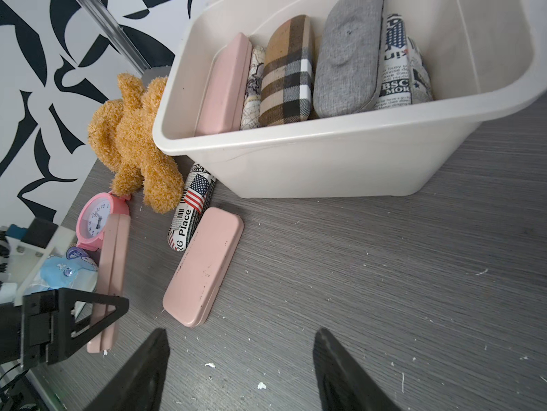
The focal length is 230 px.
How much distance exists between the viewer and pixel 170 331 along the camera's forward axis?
34.4cm

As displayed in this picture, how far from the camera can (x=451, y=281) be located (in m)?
0.28

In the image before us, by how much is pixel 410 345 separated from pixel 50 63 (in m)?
0.84

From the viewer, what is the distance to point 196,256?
33.9cm

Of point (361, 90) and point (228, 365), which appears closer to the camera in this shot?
point (361, 90)

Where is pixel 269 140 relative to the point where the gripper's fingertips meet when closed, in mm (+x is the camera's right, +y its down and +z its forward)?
(7, -102, 100)

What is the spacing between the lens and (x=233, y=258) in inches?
14.07

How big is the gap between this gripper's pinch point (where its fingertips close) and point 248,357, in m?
0.25

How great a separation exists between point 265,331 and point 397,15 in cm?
38.4

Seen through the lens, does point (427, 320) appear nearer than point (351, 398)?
No

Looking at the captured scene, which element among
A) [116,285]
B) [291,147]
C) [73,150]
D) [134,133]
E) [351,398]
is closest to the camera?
[351,398]

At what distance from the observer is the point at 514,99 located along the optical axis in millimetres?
152

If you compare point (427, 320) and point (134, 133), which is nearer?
point (427, 320)

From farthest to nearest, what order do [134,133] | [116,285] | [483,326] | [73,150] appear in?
[73,150], [134,133], [116,285], [483,326]

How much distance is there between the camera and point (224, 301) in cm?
33.6

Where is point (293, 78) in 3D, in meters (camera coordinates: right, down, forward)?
(0.020, -0.130, 0.256)

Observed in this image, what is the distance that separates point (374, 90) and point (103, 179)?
1.954 feet

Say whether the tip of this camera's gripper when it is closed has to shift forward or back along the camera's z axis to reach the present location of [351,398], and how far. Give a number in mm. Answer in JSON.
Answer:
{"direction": "back", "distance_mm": 30}

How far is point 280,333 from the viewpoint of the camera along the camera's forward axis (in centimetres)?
30.1

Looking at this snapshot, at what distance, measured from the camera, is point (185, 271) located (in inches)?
13.21

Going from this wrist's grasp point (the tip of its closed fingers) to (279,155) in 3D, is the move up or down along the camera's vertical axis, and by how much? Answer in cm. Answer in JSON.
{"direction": "up", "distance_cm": 9.8}

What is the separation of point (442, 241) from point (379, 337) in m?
0.13

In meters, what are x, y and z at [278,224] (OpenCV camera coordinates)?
(0.005, 0.027, 0.356)

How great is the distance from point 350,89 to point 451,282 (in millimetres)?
221

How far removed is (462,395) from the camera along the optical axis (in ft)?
0.79

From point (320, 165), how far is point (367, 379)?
200 mm

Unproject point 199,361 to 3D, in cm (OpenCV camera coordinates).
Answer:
(-10.7, 20.7, 31.6)
